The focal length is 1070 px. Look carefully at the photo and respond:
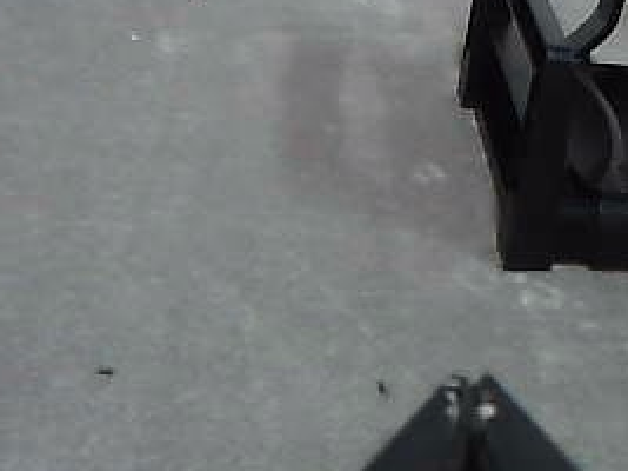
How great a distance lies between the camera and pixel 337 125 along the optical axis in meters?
0.402

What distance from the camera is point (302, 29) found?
0.466 m

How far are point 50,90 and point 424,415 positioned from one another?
0.316 metres

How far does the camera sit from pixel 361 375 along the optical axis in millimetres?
298

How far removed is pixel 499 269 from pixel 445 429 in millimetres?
232

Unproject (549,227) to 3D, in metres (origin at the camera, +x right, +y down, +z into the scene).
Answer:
(0.074, -0.002, 0.333)

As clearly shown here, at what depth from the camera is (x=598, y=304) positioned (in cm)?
32.8

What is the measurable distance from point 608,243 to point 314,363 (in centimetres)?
10.7

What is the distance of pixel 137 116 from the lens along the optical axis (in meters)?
0.397

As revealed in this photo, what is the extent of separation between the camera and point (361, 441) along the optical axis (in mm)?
278

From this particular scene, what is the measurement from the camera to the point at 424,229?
0.354 m

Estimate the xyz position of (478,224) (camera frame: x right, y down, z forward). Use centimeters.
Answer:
(5.5, -0.3, 35.8)

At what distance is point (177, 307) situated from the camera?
12.44 inches

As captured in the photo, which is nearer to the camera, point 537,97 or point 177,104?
point 537,97

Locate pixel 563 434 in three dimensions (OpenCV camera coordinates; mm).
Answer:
(67, 54, 284)

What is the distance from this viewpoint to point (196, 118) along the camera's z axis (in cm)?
39.9

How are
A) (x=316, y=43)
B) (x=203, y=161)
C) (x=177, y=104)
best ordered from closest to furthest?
(x=203, y=161)
(x=177, y=104)
(x=316, y=43)

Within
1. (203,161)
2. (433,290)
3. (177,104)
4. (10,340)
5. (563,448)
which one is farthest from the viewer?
(177,104)

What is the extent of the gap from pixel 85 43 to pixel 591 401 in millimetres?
250

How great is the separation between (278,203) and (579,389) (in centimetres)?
12.0

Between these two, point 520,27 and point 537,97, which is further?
point 520,27

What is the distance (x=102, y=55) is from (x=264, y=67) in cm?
6.2

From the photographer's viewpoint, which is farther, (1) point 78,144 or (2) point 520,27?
(1) point 78,144
